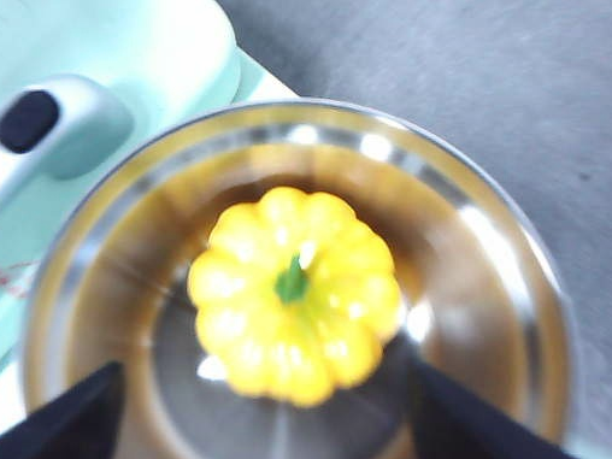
Relative to my gripper, is the pumpkin on the left or the right?
Answer: right
tcp to the pumpkin along the approach axis, how far
(Unit: millimeters)
Answer: about 61 mm
